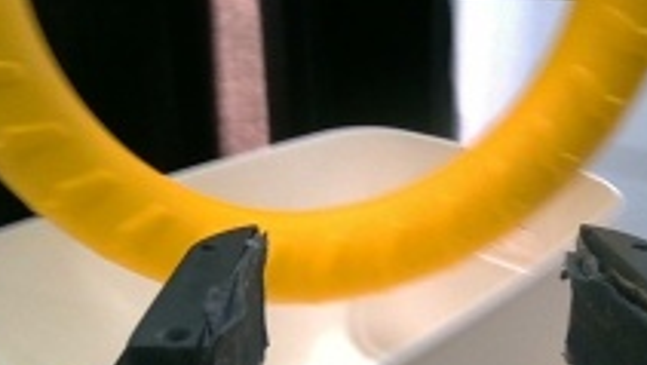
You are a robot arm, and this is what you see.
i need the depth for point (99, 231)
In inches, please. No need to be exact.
9 in
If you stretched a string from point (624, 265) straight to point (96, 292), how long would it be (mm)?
270 mm
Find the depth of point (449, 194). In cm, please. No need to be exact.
24 cm
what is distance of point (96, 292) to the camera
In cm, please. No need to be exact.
31 cm
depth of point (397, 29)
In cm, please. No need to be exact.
152 cm
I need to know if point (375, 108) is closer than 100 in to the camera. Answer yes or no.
Yes
